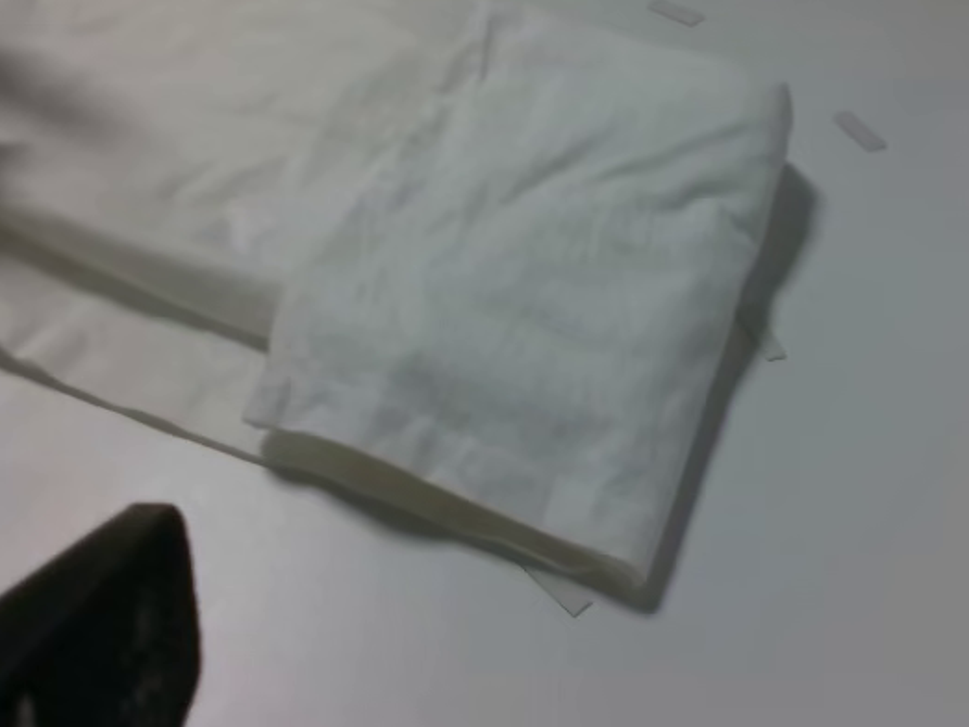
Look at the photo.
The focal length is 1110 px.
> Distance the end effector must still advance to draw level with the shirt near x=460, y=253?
27.0 cm or so.
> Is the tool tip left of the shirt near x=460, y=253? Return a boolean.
False
